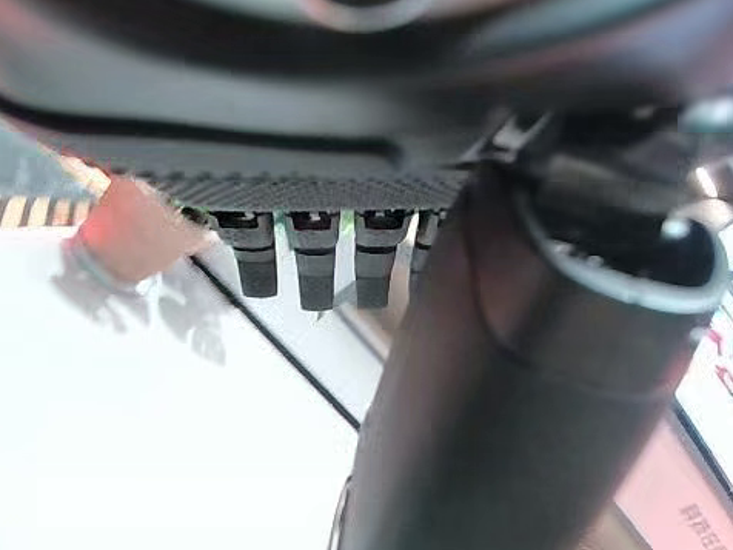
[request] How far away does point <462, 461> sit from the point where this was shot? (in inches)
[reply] About 2.5 inches.
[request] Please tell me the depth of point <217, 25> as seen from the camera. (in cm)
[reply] About 4.5 centimeters from the camera.
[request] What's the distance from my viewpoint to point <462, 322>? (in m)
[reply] Roughly 0.060 meters from the viewpoint.
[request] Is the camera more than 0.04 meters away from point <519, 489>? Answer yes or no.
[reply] yes
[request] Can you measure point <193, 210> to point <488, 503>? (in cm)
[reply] Around 8.1 centimeters, point to point.
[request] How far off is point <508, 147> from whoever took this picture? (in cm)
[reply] Roughly 5.8 centimeters.
